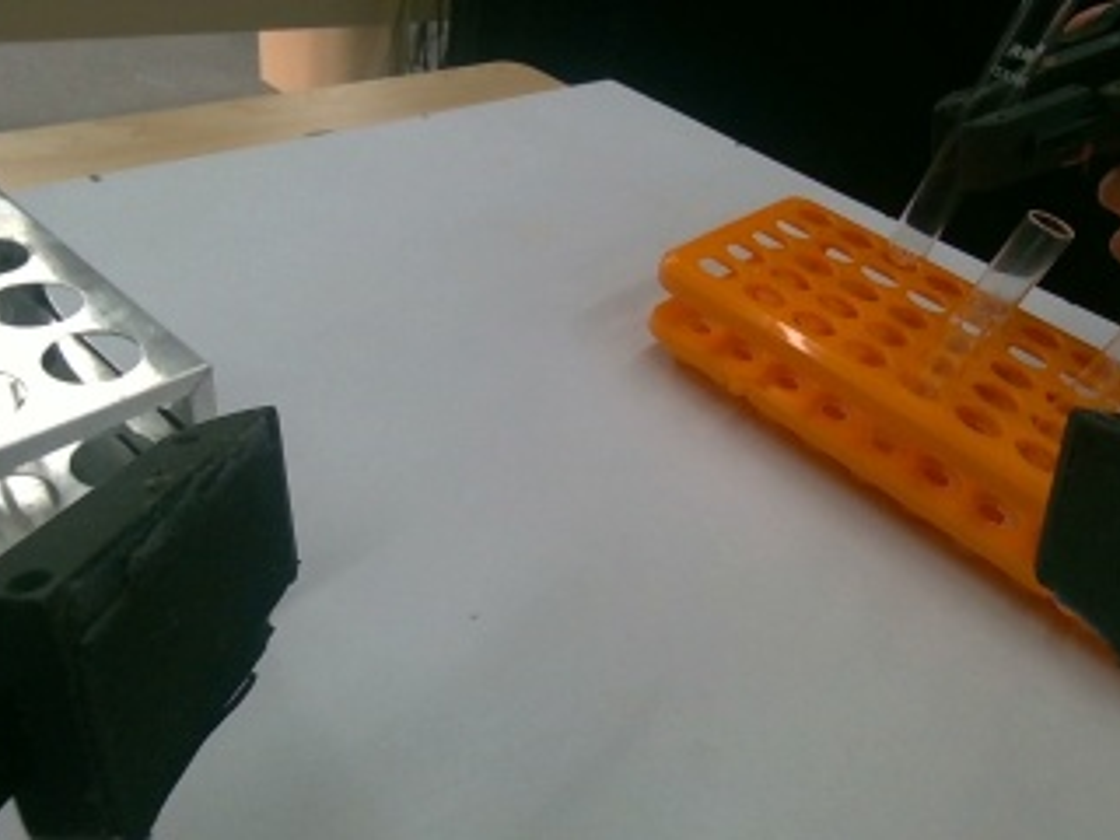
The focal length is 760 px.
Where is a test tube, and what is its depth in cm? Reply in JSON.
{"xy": [1041, 236], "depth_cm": 22.7}
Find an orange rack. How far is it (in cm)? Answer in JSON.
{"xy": [810, 323], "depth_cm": 29.9}
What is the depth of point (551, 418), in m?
0.292
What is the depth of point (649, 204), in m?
0.450
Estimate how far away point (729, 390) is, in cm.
30.7
